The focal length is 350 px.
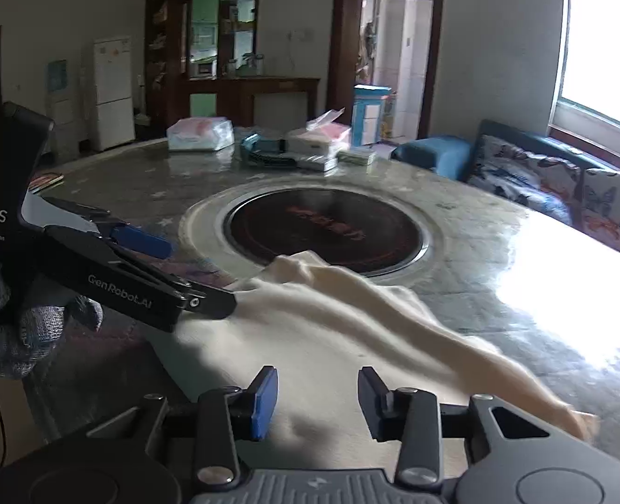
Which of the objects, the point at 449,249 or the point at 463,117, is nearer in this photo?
the point at 449,249

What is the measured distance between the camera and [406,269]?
33.5 cm

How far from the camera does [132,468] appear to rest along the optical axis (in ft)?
0.167

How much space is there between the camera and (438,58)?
1.916m

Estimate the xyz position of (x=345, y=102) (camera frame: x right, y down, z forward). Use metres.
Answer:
(0.277, -1.214, 2.627)

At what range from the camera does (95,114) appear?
11.136ft

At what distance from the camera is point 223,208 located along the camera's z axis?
0.444 meters

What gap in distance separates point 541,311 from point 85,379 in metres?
0.393

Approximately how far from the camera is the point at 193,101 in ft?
12.108

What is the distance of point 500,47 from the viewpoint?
5.363 feet

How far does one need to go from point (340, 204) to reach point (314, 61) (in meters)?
2.519

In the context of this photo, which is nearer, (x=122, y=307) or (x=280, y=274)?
(x=122, y=307)

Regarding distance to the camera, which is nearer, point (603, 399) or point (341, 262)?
point (603, 399)

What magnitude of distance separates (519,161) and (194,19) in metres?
4.332

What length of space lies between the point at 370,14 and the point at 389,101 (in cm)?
118.3

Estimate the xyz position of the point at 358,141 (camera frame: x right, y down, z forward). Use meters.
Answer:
(0.491, -1.152, 3.459)

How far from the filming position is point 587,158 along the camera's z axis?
4.801 ft

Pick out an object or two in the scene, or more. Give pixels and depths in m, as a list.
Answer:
- bench (526, 257): 0.379 m
